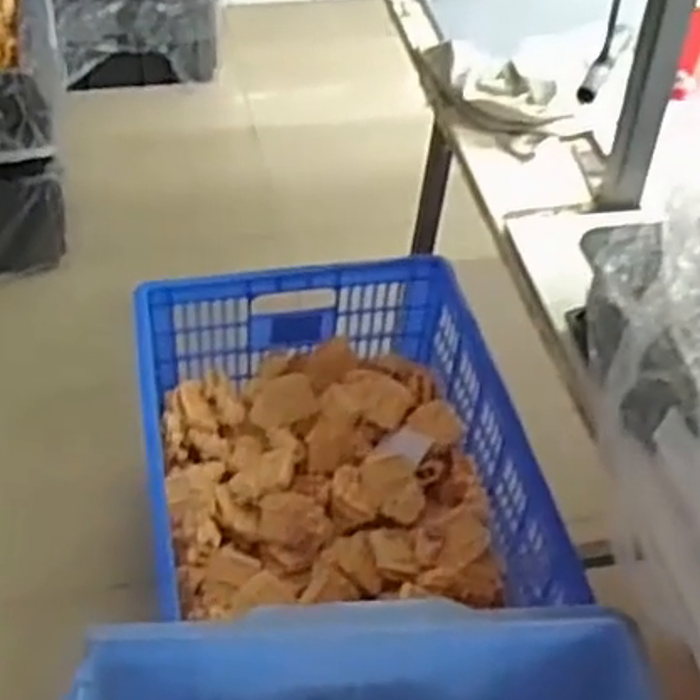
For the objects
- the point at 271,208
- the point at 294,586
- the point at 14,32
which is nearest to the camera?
the point at 294,586

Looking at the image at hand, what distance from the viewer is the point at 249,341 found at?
4.540 ft

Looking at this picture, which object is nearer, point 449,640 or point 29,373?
point 449,640

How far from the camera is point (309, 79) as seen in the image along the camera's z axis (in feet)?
7.36

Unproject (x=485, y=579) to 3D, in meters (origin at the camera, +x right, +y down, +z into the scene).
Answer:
(0.166, 0.282, 1.178)

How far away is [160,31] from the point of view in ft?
6.88

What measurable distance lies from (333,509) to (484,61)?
58.1 cm

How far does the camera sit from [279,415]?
1322mm

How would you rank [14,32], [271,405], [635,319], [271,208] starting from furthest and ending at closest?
1. [271,208]
2. [14,32]
3. [271,405]
4. [635,319]

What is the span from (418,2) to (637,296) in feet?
2.09

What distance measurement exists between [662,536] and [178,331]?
0.82 meters

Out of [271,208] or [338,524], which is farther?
[271,208]

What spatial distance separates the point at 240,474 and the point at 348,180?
1.09 meters

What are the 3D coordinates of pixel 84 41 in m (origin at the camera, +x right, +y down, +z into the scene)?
(-0.571, -0.664, 2.027)

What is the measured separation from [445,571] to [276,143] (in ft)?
4.03

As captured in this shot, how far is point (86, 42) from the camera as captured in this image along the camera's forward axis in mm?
2031

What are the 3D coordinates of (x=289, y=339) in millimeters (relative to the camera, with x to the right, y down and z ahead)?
(-90, -15, 1406)

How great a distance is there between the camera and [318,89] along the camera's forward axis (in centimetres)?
224.3

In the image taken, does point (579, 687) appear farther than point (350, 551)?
No

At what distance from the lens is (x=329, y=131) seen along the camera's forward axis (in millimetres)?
2161

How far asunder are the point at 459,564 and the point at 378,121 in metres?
1.30

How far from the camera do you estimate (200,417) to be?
1.31m

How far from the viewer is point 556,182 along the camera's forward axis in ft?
3.12
